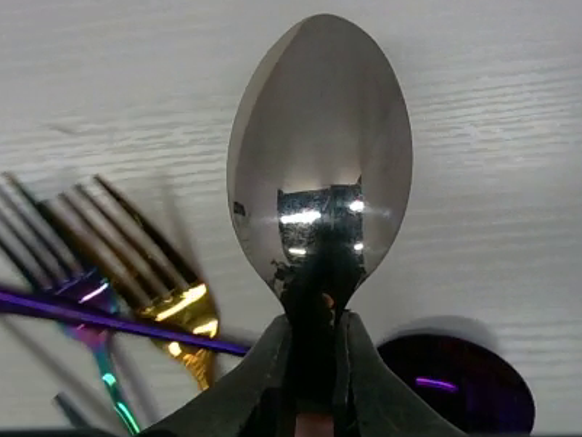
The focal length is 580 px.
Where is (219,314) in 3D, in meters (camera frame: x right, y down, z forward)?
(-0.024, 0.033, 0.197)

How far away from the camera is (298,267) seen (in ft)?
0.423

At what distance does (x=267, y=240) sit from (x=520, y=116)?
3.89 inches

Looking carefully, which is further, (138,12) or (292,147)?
(138,12)

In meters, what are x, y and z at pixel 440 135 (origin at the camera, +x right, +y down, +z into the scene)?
(0.048, -0.026, 0.182)

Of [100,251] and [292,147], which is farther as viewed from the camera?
[100,251]

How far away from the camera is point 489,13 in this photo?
176 mm

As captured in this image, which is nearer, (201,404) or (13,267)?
(201,404)

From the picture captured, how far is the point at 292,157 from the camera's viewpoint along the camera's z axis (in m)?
0.128

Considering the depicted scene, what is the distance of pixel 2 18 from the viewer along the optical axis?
0.193 meters

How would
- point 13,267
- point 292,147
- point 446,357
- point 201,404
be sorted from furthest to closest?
point 13,267 → point 446,357 → point 292,147 → point 201,404

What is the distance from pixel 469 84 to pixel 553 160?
1.43 inches

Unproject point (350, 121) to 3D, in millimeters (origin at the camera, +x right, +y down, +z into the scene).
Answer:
(13, -22, 129)

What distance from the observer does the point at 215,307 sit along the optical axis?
0.197 meters

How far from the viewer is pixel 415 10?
0.586 ft

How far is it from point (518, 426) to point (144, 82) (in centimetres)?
16.5

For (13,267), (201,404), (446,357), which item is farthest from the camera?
(13,267)

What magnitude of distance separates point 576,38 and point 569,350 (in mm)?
102

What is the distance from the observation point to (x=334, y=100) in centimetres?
13.0

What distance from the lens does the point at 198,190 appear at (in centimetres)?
19.3

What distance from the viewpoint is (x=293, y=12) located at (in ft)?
0.599

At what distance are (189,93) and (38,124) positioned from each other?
0.051 m

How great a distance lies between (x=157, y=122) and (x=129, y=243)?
41 millimetres
